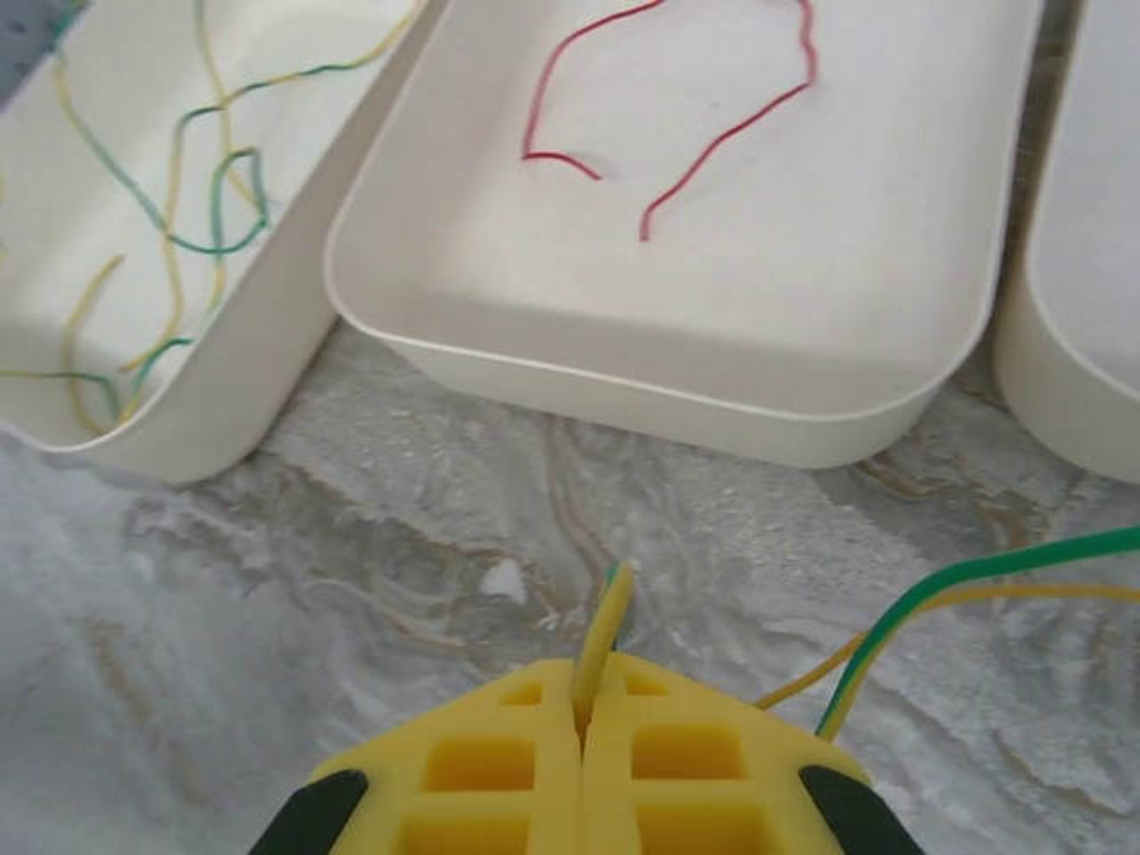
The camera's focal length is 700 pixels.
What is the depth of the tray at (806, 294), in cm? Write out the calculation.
Actual size ≈ 25.3 cm
Edges: (374, 144), (1000, 247)
Size in pixels = √((1000 − 374)² + (247 − 144)²) = 634 px
Depth = focal length × actual size ÷ size in pixels = 700 × 25.3 ÷ 634 = 27.9 cm
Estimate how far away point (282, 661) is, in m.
0.316
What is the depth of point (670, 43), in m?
0.389
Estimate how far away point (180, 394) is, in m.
0.299
